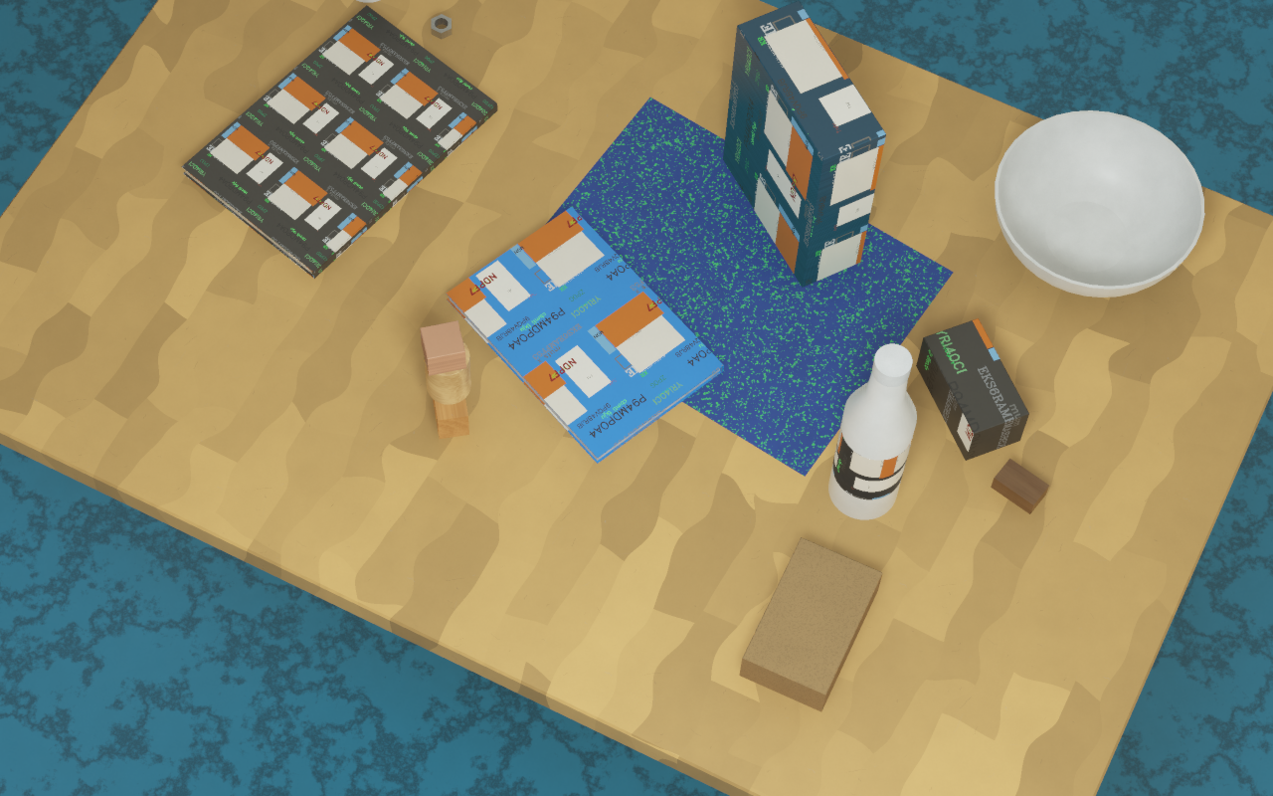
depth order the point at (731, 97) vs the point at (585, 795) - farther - The point at (585, 795)
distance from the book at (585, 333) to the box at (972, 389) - 0.3 m
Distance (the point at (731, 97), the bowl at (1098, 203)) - 0.4 m
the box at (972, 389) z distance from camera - 2.3 m
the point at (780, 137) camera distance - 2.3 m
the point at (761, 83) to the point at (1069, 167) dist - 0.3 m
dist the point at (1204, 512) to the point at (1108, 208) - 0.3 m
